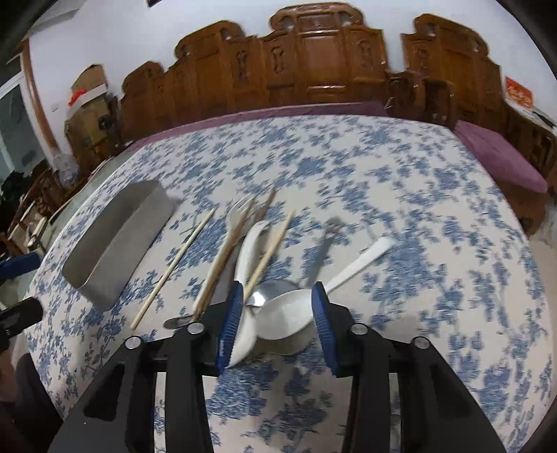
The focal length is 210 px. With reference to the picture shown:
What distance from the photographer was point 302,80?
0.94 metres

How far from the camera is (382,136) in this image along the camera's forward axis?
0.38m

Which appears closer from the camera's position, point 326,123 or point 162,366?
point 162,366

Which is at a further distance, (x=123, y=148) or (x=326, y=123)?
(x=123, y=148)

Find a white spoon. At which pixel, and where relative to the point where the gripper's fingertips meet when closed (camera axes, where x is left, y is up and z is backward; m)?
(289,314), offset (-0.008, -0.025, -0.029)

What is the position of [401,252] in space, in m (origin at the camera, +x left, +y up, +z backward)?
(-0.126, -0.017, -0.193)

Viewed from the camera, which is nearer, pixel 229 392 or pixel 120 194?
pixel 229 392

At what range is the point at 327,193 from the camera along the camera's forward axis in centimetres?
27.5

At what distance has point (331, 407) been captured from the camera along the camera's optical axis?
115 millimetres

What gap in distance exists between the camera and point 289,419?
0.11m

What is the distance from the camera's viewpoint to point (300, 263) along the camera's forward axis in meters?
0.21

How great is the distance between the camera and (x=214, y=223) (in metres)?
0.27

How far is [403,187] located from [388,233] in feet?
0.32

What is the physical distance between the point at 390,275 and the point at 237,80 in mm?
1322

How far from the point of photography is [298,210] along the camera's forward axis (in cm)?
26.2

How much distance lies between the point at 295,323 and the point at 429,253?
155mm

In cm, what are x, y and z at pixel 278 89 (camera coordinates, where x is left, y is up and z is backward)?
(-0.6, 81.4, -100.2)

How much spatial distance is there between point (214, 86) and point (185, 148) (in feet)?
2.95
